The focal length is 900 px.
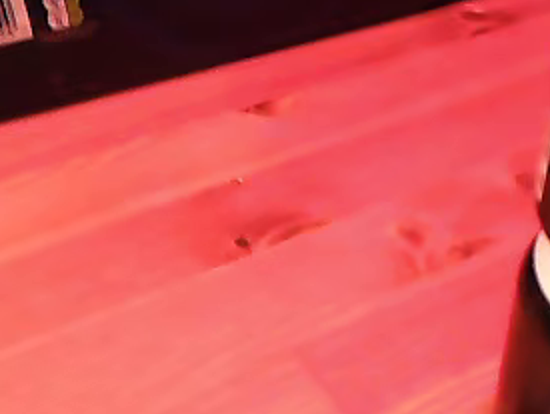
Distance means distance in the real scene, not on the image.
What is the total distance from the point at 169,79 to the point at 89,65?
0.04 meters

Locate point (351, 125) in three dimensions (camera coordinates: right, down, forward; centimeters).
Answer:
(3.6, -3.8, 42.8)

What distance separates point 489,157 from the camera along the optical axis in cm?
40.5

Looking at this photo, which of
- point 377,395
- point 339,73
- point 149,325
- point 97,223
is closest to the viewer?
point 377,395

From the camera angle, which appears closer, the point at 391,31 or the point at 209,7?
the point at 209,7

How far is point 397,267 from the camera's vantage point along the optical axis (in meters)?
0.35

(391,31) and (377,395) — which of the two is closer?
(377,395)

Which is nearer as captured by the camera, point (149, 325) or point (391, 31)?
point (149, 325)

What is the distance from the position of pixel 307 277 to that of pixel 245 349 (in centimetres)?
4.3

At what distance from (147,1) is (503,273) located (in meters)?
0.20

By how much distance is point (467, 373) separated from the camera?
0.31 metres

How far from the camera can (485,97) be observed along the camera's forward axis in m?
0.44

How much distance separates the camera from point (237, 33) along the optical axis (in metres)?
0.46

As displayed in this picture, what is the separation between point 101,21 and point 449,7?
19.5cm

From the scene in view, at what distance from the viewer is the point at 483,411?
0.962ft

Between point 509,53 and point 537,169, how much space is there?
3.92 inches

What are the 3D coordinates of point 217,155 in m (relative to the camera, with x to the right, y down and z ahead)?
(-0.025, -0.023, 0.412)

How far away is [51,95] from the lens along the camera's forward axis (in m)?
0.43

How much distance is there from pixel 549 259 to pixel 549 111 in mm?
259

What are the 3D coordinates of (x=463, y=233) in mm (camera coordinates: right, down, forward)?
(76, 10, 365)

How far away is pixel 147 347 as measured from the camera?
0.32 m

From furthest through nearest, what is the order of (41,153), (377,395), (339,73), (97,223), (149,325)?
(339,73) > (41,153) > (97,223) > (149,325) > (377,395)

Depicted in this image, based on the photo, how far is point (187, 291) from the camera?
0.34 m
